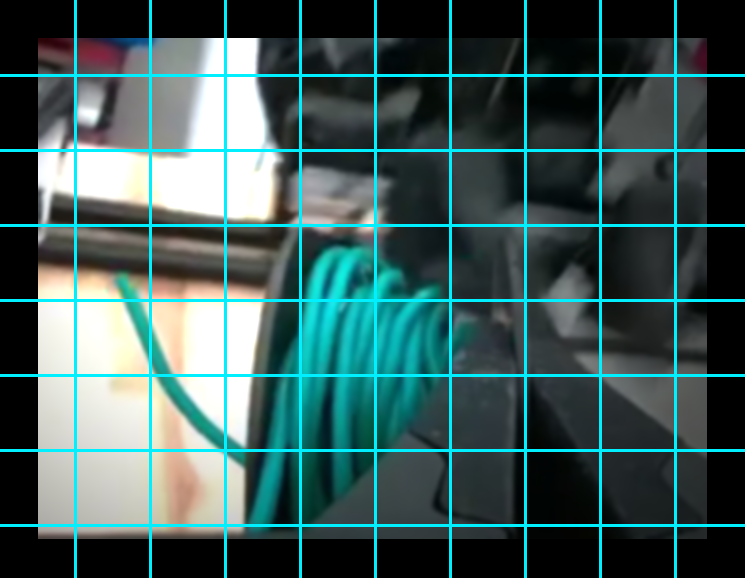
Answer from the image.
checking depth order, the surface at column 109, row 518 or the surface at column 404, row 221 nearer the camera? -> The surface at column 404, row 221.
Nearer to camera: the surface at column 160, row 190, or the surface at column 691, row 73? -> The surface at column 160, row 190.
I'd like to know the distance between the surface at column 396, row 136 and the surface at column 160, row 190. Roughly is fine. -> Approx. 501 millimetres.
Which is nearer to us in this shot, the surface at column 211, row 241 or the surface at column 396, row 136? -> The surface at column 396, row 136.
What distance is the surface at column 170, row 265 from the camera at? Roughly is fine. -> Approx. 642 millimetres.
